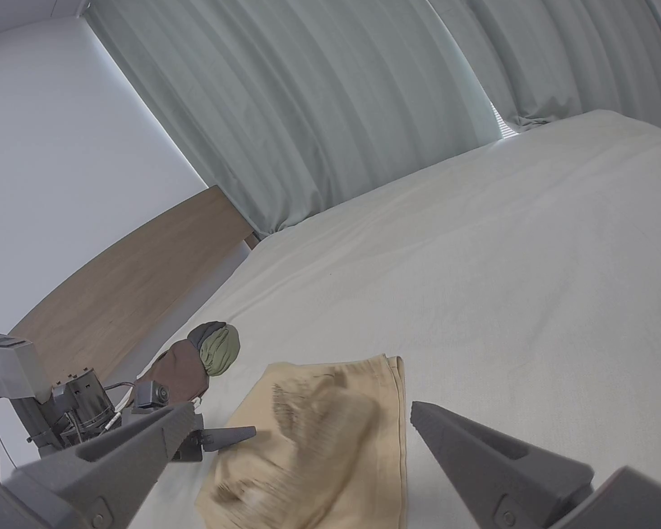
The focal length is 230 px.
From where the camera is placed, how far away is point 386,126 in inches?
37.84

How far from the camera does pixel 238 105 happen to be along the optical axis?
1.046 meters

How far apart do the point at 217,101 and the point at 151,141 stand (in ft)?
1.586

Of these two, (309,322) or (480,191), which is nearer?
(309,322)

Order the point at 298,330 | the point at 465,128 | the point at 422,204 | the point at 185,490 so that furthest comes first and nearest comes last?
the point at 465,128 > the point at 422,204 > the point at 298,330 > the point at 185,490

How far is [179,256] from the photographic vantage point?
39.50 inches

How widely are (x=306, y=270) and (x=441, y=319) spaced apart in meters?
0.435

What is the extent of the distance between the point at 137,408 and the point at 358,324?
1.069 ft

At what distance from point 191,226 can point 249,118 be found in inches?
25.47

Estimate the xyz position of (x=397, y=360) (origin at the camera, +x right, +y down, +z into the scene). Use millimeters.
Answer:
(82, 111, 260)

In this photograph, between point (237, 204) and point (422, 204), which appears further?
point (237, 204)

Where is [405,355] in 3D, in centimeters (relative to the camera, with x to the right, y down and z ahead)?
(9.4, 11.0, 27.1)

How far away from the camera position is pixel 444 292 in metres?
0.326

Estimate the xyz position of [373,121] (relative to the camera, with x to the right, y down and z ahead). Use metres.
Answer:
(0.201, -0.633, 0.963)

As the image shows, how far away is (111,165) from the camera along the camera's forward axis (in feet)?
2.804

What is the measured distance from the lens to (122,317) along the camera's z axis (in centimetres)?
70.1

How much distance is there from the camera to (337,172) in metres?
1.146

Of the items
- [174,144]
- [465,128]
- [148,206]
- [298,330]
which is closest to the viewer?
[298,330]

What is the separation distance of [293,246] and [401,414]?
813 mm

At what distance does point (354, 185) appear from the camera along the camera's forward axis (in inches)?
45.78

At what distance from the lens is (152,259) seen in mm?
885

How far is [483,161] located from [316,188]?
2.552ft

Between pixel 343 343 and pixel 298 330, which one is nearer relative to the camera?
pixel 343 343
